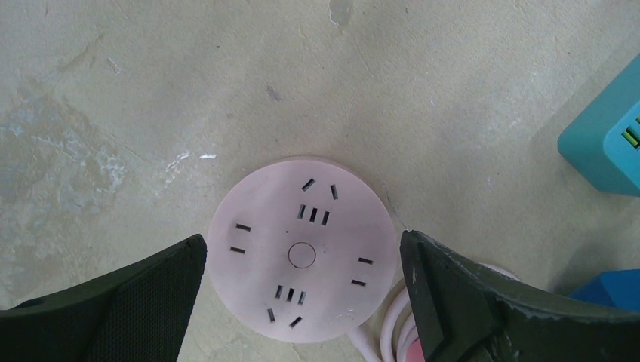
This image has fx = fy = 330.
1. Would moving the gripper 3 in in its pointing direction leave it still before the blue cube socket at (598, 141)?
no
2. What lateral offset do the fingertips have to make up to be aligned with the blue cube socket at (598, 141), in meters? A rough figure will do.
0.15 m right
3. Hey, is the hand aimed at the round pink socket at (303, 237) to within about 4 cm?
yes
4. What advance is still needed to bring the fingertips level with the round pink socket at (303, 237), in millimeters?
about 10 mm
